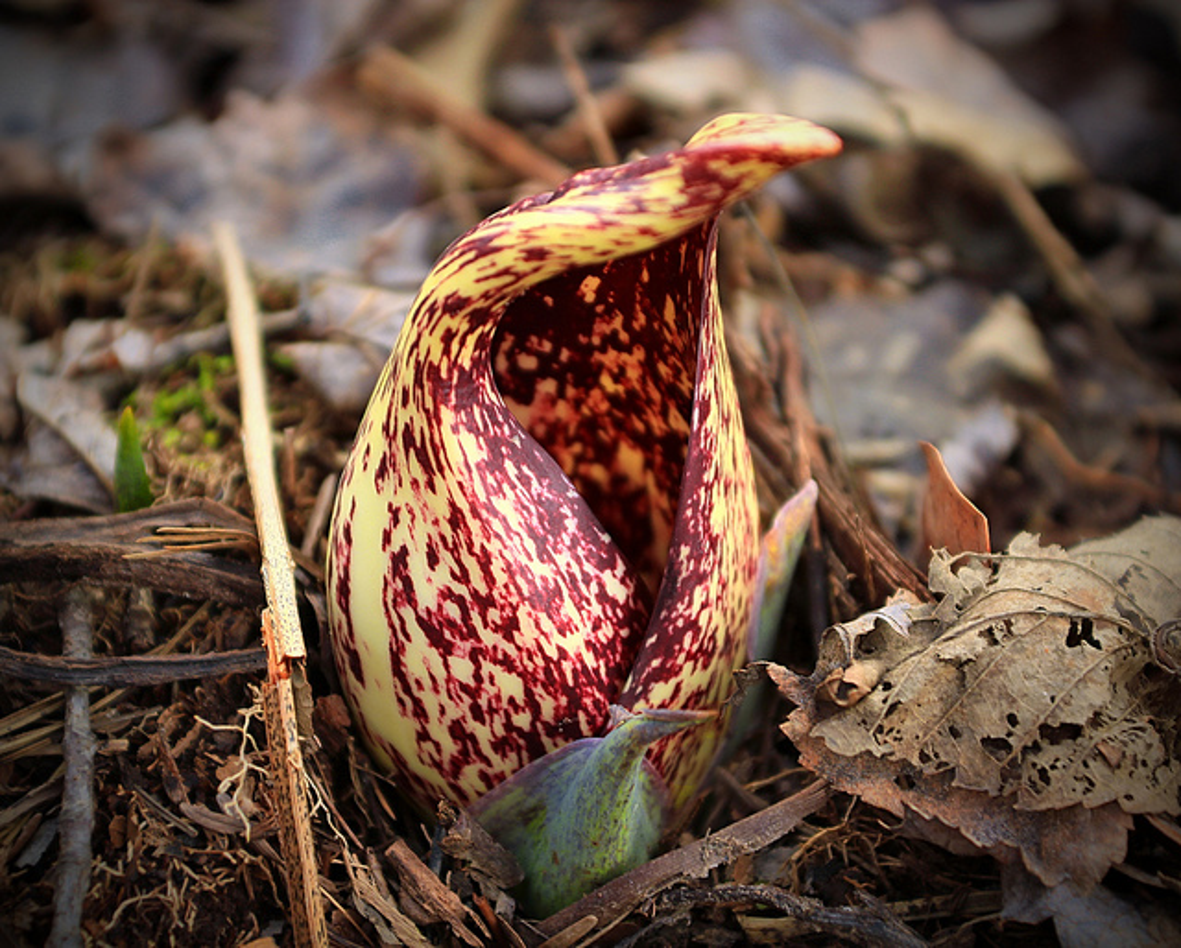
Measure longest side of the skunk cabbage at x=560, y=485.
I'd put the skunk cabbage at x=560, y=485 at 4 in.
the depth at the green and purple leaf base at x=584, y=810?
Close to 8 in.
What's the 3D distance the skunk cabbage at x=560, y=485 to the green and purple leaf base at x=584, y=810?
~2 in
